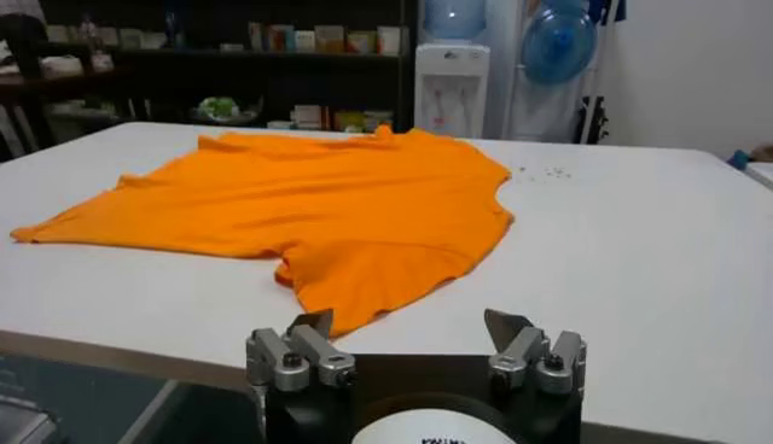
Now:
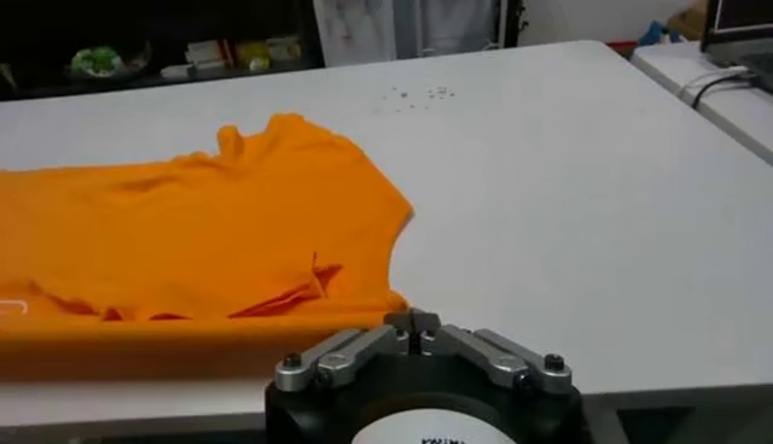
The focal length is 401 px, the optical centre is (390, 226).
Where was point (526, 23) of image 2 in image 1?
[606, 133]
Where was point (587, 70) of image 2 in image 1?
[700, 174]
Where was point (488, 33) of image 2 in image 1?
[568, 136]
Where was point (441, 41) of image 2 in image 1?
[522, 136]
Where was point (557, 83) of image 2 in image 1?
[671, 181]
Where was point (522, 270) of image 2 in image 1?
[668, 330]
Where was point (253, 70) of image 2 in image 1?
hidden
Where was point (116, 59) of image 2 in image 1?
[234, 108]
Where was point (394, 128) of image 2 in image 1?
[518, 194]
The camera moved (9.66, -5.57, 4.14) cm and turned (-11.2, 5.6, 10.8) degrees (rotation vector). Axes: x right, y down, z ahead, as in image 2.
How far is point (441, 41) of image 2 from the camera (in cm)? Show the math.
Same point in image 1: (522, 136)
Lens distortion: small
Without the rotation = (522, 136) rotated by (11.2, -5.6, -10.8) degrees = (460, 31)
Parallax in x = 460 - 441 = 19 px
Pixels from centre = 460 - 390 = 70 px
Depth = (focal length × move right - pixels from centre × move ahead) / parallax = (401 × 9.66 - 70 × 4.14) / 19 = (3873.66 - 289.8) / 19 = 3583.86 / 19 = 188.6 cm
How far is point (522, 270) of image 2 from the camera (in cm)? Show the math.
Same point in image 1: (668, 330)
Lens distortion: small
Without the rotation = (668, 330) rotated by (11.2, -5.6, -10.8) degrees = (615, 200)
Parallax in x = 615 - 522 = 93 px
Pixels from centre = 615 - 390 = 225 px
Depth = (focal length × move right - pixels from centre × move ahead) / parallax = (401 × 9.66 - 225 × 4.14) / 93 = (3873.66 - 931.5) / 93 = 2942.16 / 93 = 31.6 cm
